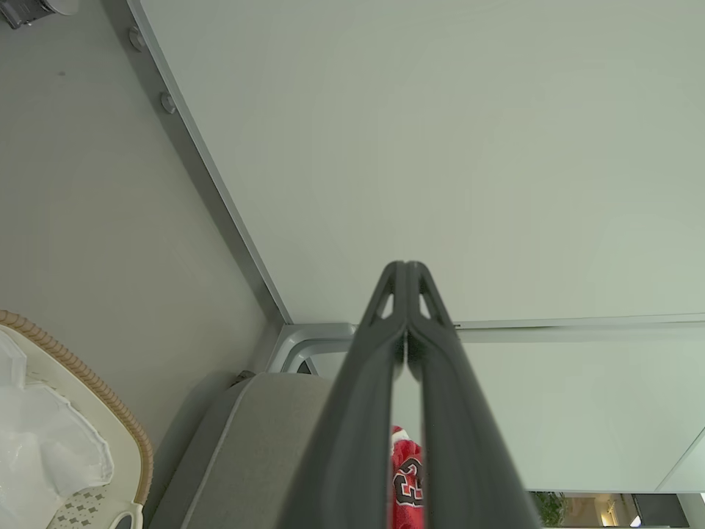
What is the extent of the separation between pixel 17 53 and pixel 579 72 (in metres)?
0.786

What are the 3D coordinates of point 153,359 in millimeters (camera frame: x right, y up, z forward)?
(-350, -169, 656)

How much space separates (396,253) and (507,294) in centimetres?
28.2

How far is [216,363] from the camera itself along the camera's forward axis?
2.659 feet

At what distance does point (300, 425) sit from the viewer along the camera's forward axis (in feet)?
2.054

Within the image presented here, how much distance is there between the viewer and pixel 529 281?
0.749 m

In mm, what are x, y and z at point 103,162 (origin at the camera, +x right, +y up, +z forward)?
(-397, 164, 610)

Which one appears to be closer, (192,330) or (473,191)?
(473,191)

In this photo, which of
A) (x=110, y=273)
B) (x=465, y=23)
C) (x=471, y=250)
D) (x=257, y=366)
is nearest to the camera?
(x=465, y=23)

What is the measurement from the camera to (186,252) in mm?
767

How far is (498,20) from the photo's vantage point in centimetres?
49.2

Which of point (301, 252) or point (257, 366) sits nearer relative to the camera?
point (301, 252)

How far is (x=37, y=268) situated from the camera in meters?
0.499

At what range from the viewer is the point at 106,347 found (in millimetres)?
576

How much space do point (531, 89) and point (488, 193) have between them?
185 millimetres

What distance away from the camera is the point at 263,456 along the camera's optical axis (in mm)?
597

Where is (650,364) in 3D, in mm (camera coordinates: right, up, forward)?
(753, -252, 789)

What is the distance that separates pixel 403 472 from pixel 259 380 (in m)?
0.351

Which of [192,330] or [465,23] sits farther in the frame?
[192,330]

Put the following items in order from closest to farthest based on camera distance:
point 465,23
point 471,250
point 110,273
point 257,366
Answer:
point 465,23 < point 110,273 < point 471,250 < point 257,366

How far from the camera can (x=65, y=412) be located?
0.405 metres

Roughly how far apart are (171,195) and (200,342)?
0.993ft

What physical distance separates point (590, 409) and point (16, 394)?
119.9cm
